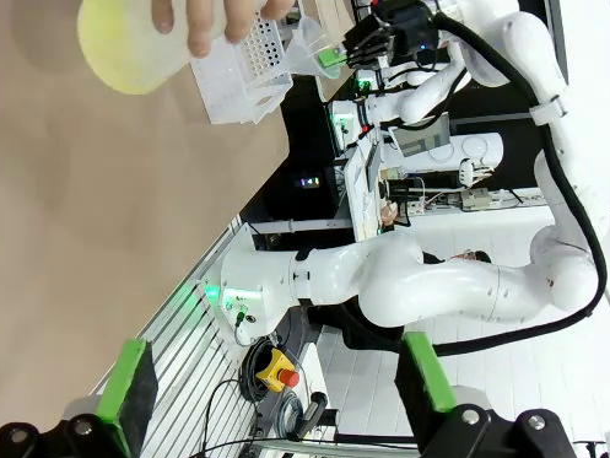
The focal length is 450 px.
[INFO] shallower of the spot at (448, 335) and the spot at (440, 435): spot at (440, 435)
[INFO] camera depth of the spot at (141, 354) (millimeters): 137
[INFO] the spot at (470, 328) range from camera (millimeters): 3132
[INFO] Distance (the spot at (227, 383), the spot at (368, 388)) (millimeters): 2209
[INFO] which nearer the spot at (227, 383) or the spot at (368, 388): spot at (227, 383)
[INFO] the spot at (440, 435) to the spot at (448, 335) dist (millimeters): 3305
